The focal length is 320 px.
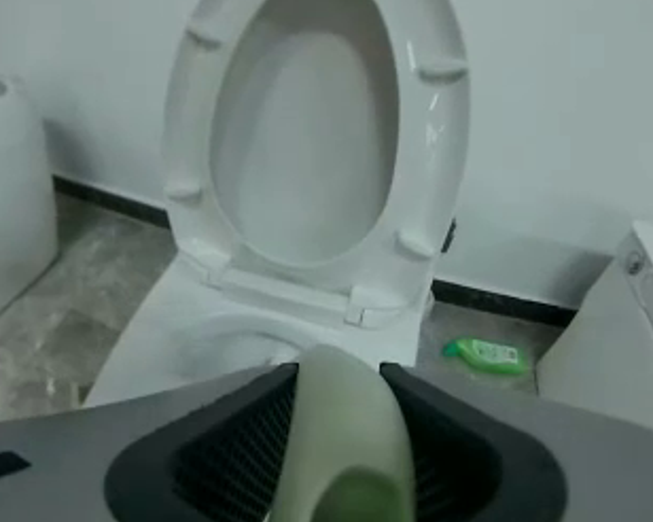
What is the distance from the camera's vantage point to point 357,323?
417mm

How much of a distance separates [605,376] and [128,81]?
1325mm

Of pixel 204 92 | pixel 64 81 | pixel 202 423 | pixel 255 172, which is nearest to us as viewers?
pixel 202 423

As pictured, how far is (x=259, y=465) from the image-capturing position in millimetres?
90

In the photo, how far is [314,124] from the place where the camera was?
0.348 meters

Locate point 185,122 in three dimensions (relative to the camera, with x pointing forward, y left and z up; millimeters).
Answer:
(325, 163, 154)

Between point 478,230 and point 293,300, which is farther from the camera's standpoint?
point 478,230

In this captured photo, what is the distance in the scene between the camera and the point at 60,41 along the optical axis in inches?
24.62

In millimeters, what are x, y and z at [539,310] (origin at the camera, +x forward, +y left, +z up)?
(880, -650, -171)

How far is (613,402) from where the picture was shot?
49.6cm

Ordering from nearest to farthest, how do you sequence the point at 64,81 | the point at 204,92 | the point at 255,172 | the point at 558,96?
1. the point at 204,92
2. the point at 255,172
3. the point at 558,96
4. the point at 64,81

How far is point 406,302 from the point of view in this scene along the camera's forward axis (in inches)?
15.33

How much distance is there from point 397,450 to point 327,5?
13.82 inches

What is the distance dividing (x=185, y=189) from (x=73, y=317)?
724mm

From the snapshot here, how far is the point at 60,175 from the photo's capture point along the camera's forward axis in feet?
3.323

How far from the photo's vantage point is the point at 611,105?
456mm

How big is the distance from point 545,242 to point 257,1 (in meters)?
0.818

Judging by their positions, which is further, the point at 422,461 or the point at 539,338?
the point at 539,338

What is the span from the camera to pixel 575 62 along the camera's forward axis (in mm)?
430

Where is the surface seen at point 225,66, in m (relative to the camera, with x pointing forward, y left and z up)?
(0.284, 0.107, 0.197)

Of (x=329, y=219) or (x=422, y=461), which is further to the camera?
(x=329, y=219)

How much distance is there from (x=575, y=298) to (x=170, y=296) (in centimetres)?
104.0

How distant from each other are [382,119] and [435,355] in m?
0.701
